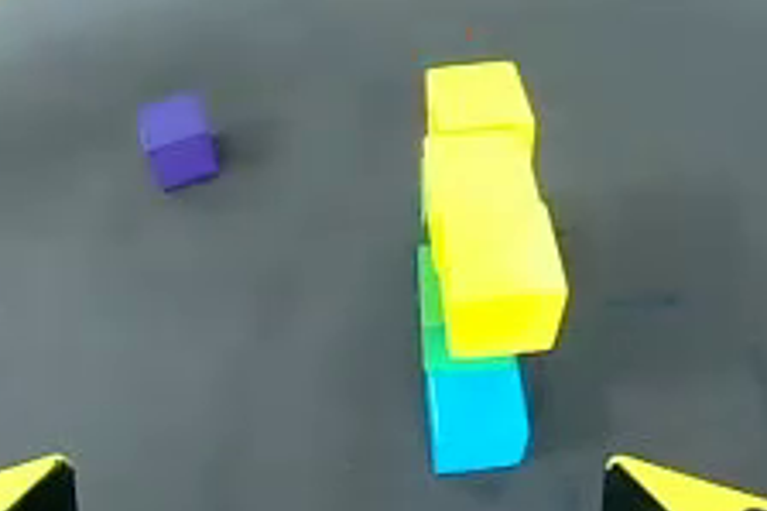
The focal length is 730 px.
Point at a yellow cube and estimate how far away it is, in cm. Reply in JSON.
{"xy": [467, 94], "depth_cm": 22.8}
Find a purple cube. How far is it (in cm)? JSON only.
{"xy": [172, 128], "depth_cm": 32.2}
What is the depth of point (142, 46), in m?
0.420
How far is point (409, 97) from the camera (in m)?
0.365
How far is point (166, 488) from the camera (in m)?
0.240
